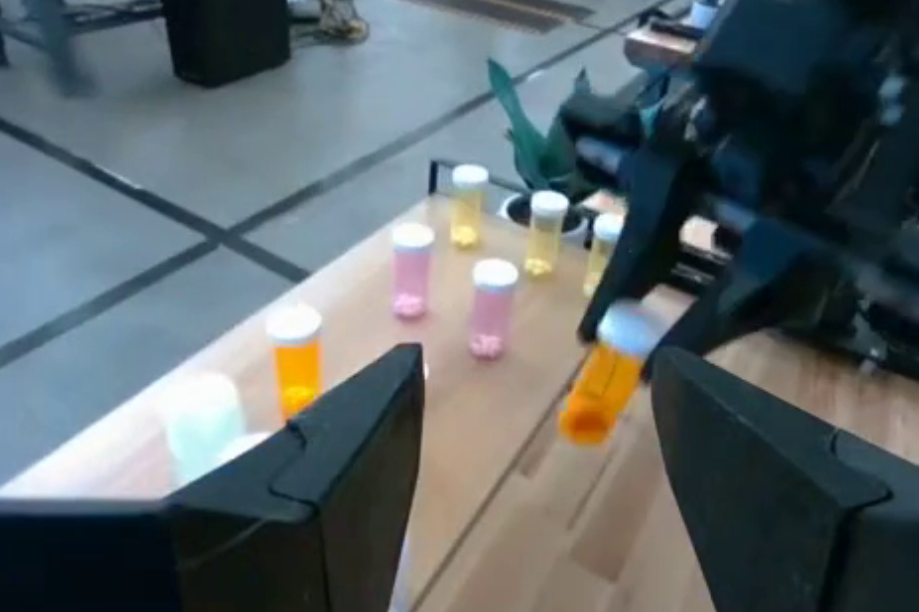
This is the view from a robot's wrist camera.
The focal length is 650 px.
Question: The white cap at (296, 318) sideways from the fingers: how far? Measure in inches. A rough figure will do.
Answer: 4 to the left

Question: Should the end effector go left or right so it's aligned with the small orange white-capped medicine bottle at (632, 328)?
Answer: right

Question: How far ahead of the fingertips, along the gripper's axis, is the white cap at (296, 318)? Measure in inches. A rough figure will do. Number only.
Answer: 8

Question: How far forward is the pink bottle at (495, 277), measured from the fingertips along where the gripper points? Measure in inches. A rough figure will do. Number only.
Answer: 10

Question: How far ahead of the fingertips is the small orange white-capped medicine bottle at (632, 328), measured along the gripper's pointing direction? Measure in inches. A rough figure will do. Number only.
Answer: 5

